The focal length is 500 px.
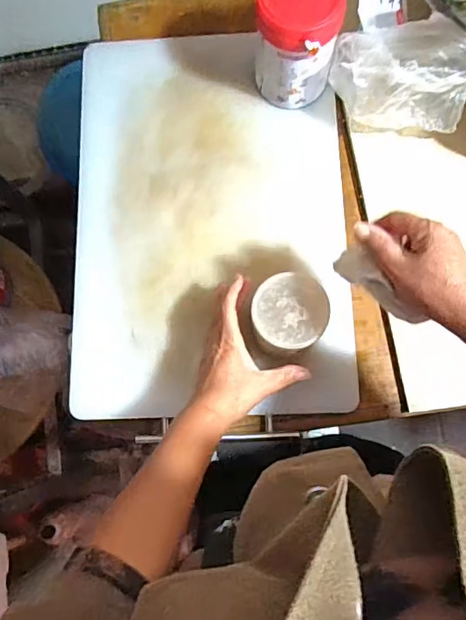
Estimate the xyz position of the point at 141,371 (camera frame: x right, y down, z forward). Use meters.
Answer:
(-0.114, 0.077, 0.620)

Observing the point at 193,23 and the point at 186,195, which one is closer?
the point at 186,195

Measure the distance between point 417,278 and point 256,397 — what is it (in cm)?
20.8

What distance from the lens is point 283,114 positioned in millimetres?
683

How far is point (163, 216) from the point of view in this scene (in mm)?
664

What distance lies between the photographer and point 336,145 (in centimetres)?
67.8

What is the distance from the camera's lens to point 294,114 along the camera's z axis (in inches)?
26.95

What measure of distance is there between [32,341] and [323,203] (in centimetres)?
69.3

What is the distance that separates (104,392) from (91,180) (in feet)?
0.934

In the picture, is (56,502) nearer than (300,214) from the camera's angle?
No

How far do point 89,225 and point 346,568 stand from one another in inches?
21.81

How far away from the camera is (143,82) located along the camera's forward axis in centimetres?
70.2

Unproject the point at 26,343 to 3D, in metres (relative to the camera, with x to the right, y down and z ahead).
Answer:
(-0.431, 0.071, 1.043)

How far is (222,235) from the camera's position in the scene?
0.669 metres

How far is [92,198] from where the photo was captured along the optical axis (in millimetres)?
670

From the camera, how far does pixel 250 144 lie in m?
0.679

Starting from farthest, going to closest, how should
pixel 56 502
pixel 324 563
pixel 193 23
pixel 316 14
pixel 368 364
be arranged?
pixel 56 502, pixel 193 23, pixel 368 364, pixel 316 14, pixel 324 563

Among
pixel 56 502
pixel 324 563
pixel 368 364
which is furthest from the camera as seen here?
pixel 56 502

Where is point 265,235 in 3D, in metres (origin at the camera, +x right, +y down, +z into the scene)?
(0.043, -0.099, 0.674)

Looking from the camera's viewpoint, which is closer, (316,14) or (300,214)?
(316,14)

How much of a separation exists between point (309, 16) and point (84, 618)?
59.8cm

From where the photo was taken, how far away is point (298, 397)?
71.2 cm

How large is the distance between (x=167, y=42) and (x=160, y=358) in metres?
0.445
